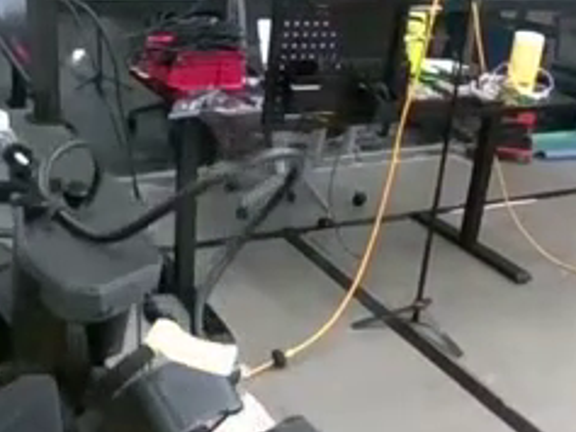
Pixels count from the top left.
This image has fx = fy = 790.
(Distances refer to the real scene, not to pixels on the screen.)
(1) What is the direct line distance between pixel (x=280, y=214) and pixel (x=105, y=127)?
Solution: About 0.89 meters.
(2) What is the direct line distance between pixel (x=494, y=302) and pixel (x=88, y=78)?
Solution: About 1.98 meters.
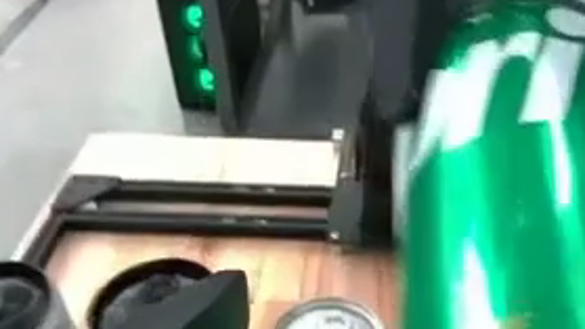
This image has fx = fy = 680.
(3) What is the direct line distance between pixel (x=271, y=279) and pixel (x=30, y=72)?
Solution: About 2.39 meters.
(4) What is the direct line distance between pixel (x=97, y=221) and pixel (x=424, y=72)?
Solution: About 0.71 meters.
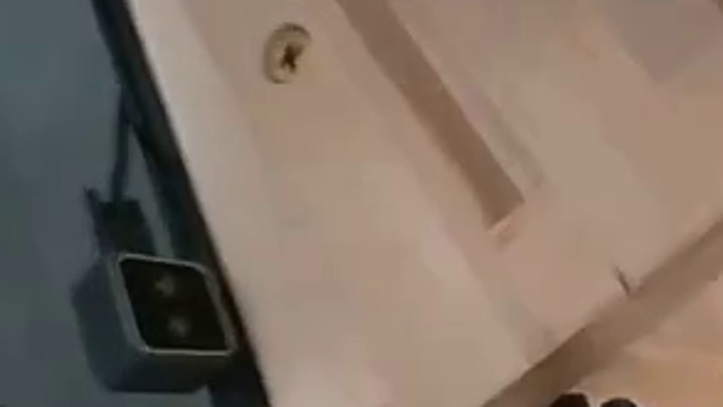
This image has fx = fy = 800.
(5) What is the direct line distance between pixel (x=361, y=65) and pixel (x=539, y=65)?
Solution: About 0.08 meters.
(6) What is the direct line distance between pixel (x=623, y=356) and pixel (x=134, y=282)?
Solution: About 0.18 meters.
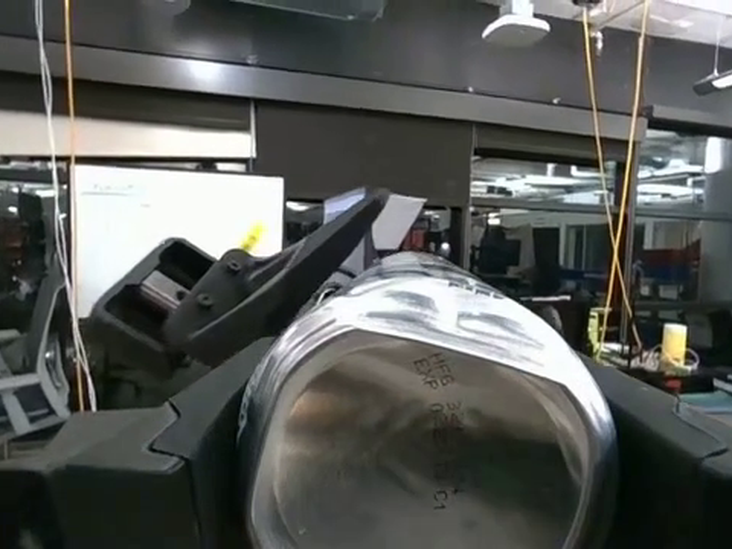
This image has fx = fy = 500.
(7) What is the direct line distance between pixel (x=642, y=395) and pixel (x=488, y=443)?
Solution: About 0.03 meters.
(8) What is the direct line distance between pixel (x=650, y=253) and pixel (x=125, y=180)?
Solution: About 4.13 meters.
